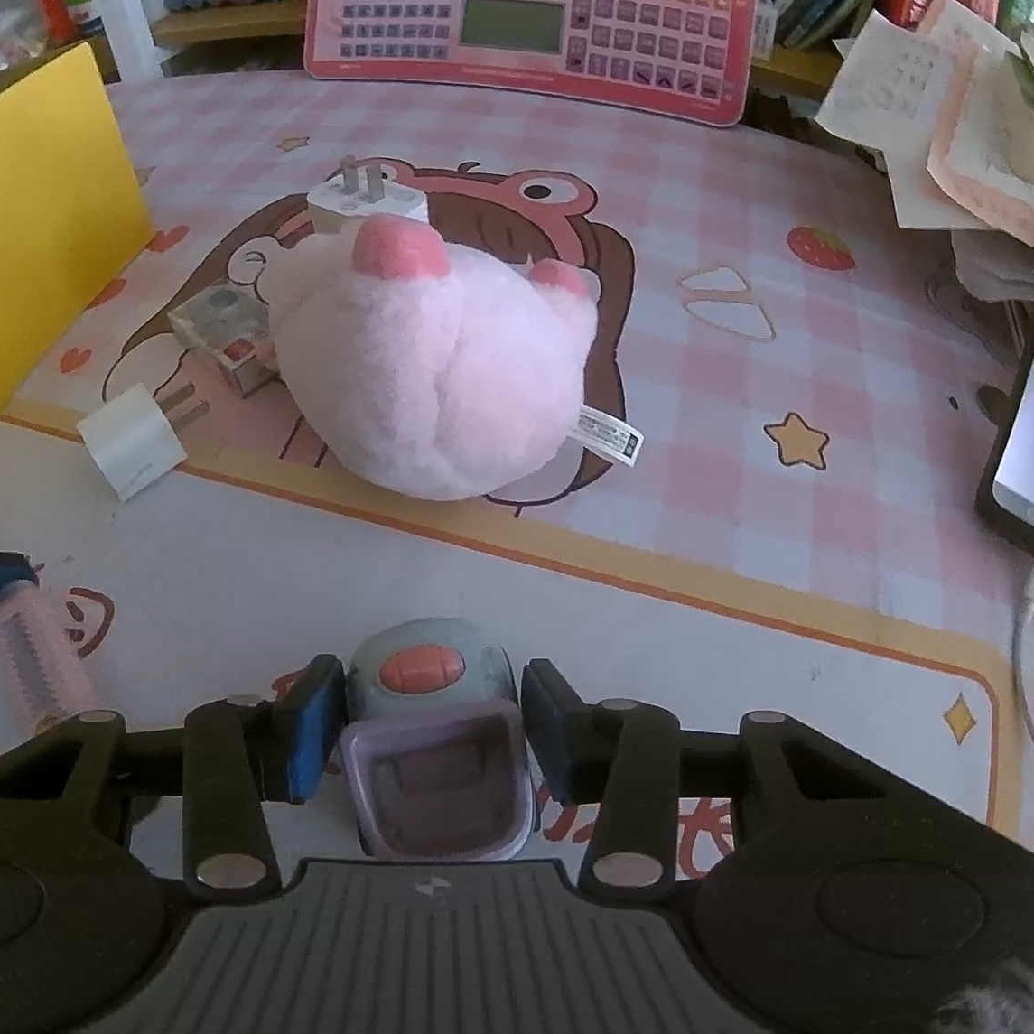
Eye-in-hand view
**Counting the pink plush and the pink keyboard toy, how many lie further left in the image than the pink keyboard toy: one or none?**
one

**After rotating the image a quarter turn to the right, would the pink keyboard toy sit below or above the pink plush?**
below

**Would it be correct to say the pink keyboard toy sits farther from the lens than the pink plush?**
yes

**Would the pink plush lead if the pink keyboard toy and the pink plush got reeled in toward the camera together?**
yes

